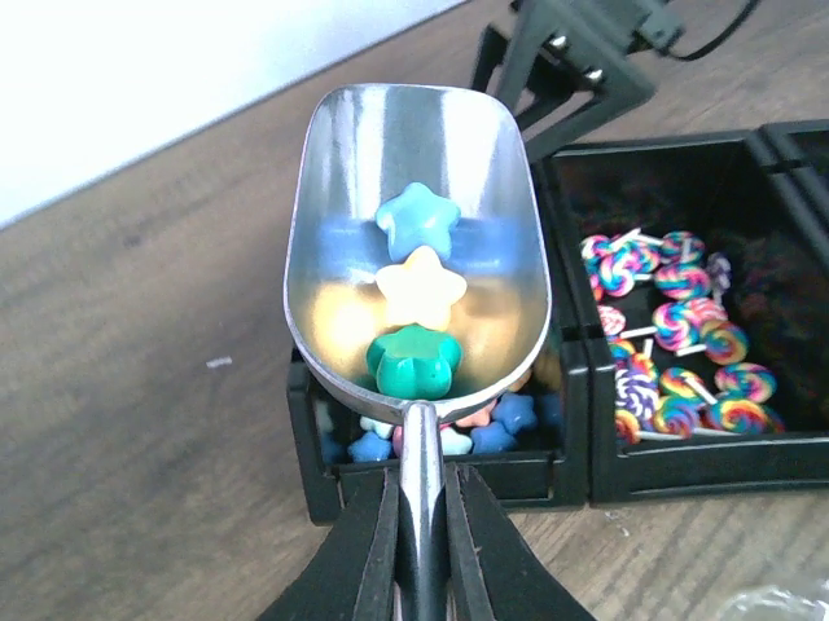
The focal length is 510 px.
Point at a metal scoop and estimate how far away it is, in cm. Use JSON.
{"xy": [378, 139], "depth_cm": 14.4}
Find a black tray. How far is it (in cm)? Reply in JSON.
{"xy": [713, 186], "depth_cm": 29.4}
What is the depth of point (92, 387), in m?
0.306
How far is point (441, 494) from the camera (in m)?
0.084
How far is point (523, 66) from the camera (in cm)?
21.2
